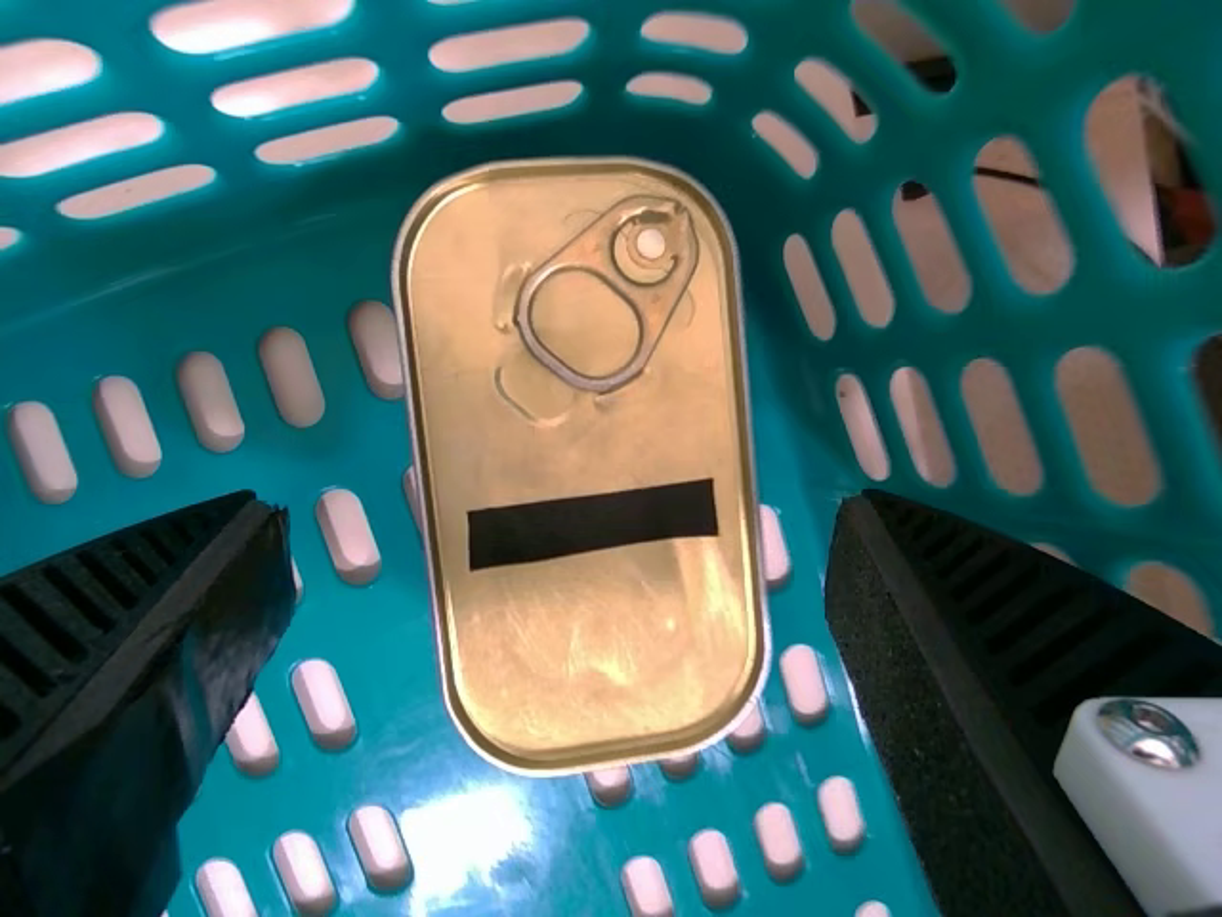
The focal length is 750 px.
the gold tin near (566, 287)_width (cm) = 5.7
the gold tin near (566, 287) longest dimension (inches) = 4.0
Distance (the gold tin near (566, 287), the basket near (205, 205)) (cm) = 7.5
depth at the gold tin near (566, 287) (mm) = 123
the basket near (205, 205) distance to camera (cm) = 14.1
